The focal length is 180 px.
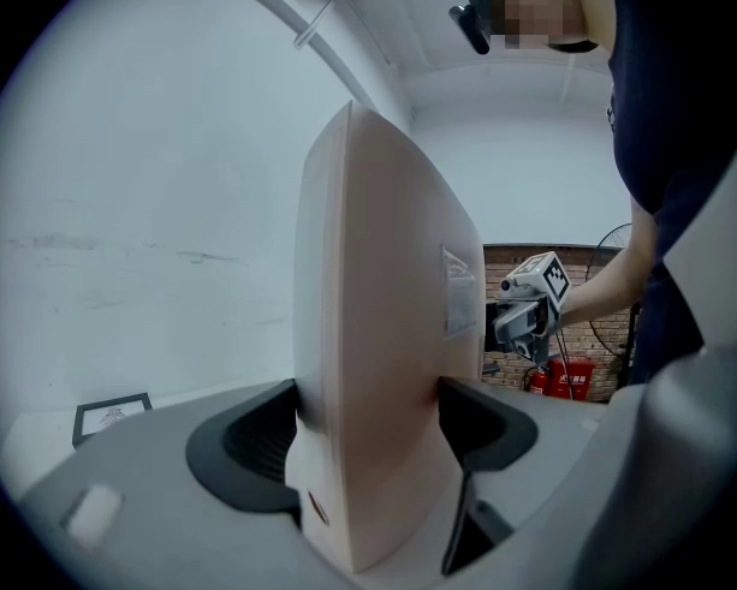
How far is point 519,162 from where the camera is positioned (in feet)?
3.513

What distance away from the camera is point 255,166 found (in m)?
0.378

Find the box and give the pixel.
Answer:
[375, 350]

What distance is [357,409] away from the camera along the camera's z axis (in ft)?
0.199

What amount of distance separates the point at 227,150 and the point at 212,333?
1.429ft

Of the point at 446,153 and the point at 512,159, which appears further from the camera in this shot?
the point at 446,153

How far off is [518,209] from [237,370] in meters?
1.910

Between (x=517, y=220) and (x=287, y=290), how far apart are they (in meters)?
1.660

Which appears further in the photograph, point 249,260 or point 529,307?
point 249,260

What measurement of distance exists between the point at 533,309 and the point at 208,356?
57.9 centimetres

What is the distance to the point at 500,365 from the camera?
131.5 centimetres

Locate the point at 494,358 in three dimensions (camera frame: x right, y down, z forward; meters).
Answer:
(1.096, 0.558, 1.343)

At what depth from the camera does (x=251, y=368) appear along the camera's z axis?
0.398 meters

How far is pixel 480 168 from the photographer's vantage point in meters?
1.245

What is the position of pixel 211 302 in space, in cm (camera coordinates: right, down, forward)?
(-34.0, 1.6, 32.1)

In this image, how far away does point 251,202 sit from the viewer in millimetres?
388

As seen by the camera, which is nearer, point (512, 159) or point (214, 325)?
point (214, 325)

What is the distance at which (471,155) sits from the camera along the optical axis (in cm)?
127.0
